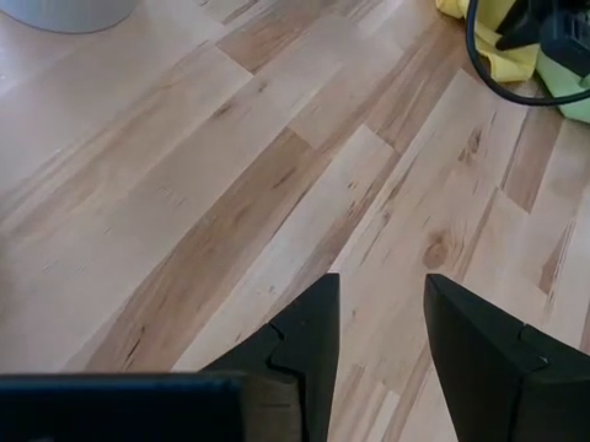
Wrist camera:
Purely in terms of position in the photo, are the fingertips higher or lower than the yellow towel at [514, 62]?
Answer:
lower
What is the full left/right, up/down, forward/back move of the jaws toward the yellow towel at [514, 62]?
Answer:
right: 6.4 inches, up: 2.9 inches, forward: 14.2 inches
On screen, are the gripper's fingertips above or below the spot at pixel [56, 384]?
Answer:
above
